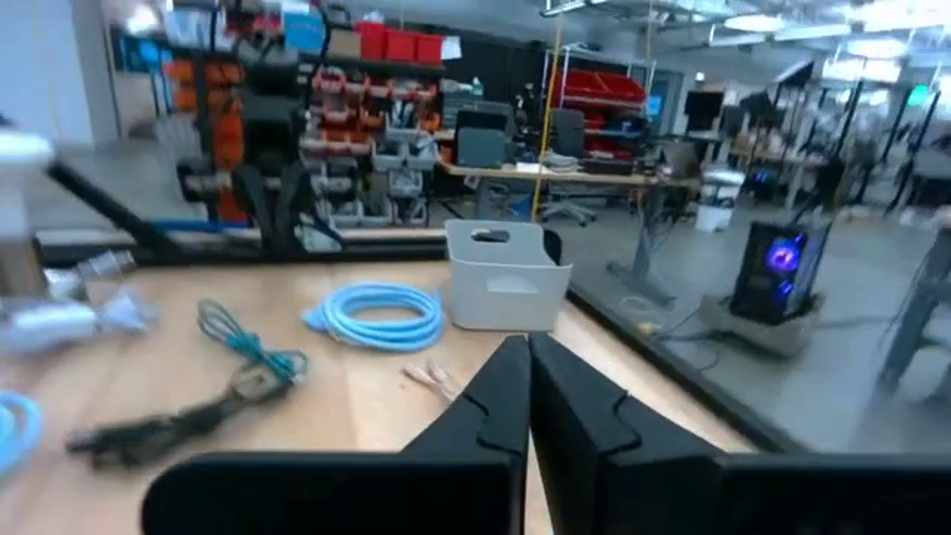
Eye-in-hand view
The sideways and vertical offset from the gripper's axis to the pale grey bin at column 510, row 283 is 2.4 centimetres right and 13.7 centimetres down.
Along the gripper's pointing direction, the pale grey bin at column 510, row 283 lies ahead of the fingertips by 37.8 centimetres.
